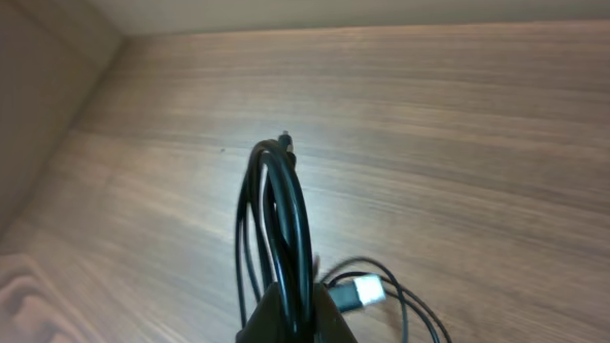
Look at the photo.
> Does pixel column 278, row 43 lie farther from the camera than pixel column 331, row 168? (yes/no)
Yes.
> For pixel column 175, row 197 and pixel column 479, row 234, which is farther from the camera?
Farther: pixel column 175, row 197
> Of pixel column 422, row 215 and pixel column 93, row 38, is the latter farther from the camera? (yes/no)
Yes.
